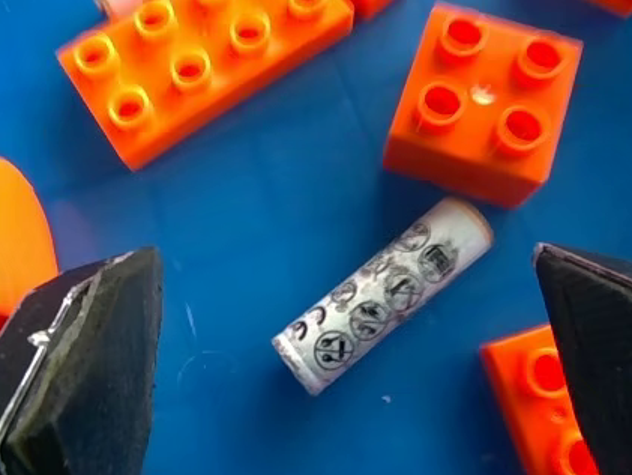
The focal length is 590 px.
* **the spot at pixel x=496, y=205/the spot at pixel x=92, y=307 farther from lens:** the spot at pixel x=496, y=205
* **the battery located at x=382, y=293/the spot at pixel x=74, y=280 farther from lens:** the battery located at x=382, y=293
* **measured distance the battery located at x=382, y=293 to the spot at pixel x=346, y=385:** 2.2 centimeters
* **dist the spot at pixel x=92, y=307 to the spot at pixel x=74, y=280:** 0.8 centimeters
